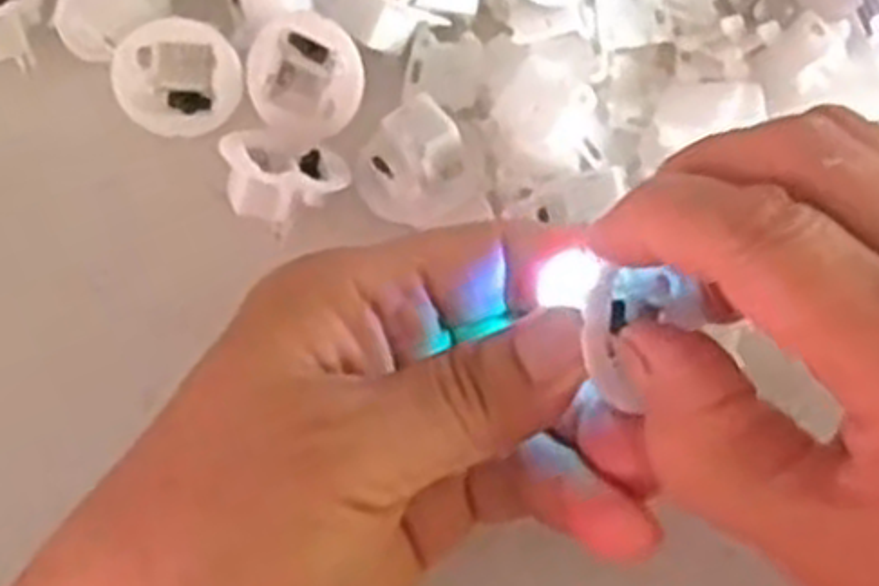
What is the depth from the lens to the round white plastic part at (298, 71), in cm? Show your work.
Edges: (305, 12), (305, 146)
Real size across the view ~ 3.5 cm
Size in the image = 146 - 12 = 134 px
Focal length ~ 1310 px
Depth = focal length * real size / size in the image = 1310 * 3.5 / 134 = 34.2 cm
